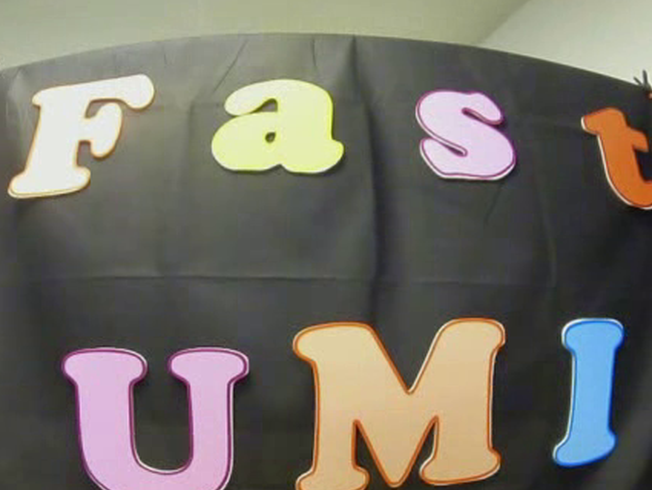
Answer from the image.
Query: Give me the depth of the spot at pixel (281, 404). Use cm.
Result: Around 71.0 cm.
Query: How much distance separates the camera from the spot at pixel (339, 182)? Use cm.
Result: I'd estimate 83.6 cm.
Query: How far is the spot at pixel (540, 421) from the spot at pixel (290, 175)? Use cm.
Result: Straight line: 64.4 cm.
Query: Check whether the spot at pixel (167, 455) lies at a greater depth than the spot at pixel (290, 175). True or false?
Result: False
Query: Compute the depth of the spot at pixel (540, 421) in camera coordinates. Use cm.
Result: 75.2 cm or so.
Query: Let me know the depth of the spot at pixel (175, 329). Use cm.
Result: The depth is 73.1 cm.
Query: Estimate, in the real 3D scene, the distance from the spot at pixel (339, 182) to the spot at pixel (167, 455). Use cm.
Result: roughly 58.5 cm
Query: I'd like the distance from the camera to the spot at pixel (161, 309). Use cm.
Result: Roughly 74.0 cm.
